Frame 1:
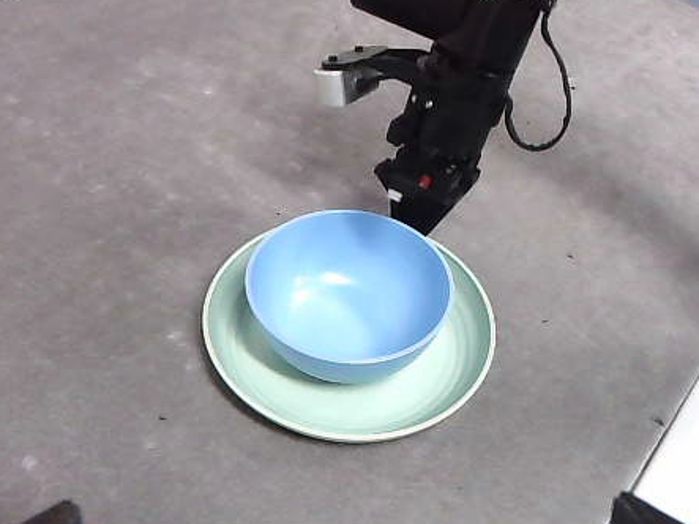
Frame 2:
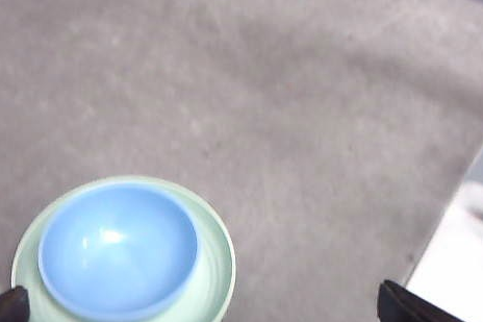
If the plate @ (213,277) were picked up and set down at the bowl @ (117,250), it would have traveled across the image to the left.
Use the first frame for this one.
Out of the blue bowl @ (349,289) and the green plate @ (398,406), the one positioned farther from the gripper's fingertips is the blue bowl.
